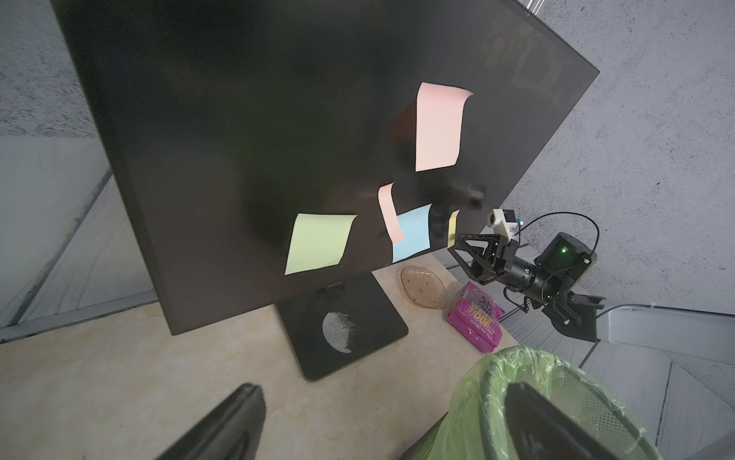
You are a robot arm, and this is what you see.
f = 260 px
Sideways adjustment for the curled pink note seen at [440, 101]? [metres] Digits only. Count right as positive.

0.070

If the jaws kept going straight ahead, would they pass within 0.03 m of the green sticky note seen at [320, 234]? (yes/no)

No

In the wrist camera's image, what's the vertical gap between the curled pink note seen at [440, 101] and the gripper's pointing direction? [metres] Digits only. Count up as positive.

0.086

How deep is the green sticky note seen at [320, 234] relative to the fingertips, in the gripper's pointing direction? [metres] Digits only.

0.206

Depth reading at the curled pink note seen at [440, 101]? [metres] Digits only.

0.266

